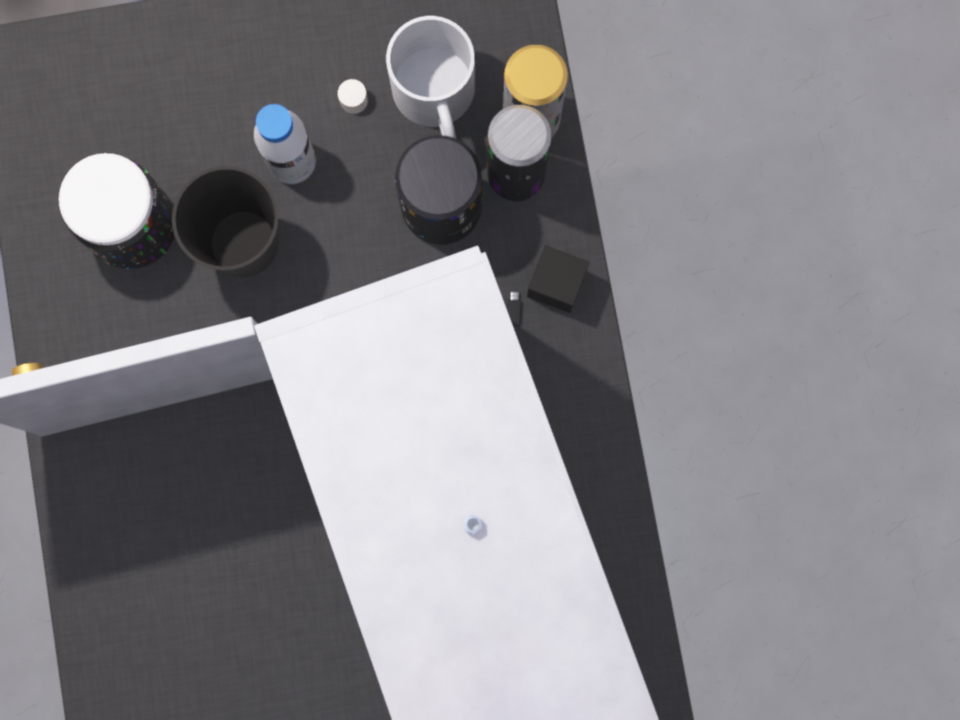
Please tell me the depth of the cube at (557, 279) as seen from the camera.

around 4.5 feet

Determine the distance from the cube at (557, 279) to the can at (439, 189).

around 0.5 feet

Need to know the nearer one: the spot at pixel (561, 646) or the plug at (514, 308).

the spot at pixel (561, 646)

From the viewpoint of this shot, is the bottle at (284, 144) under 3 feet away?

no

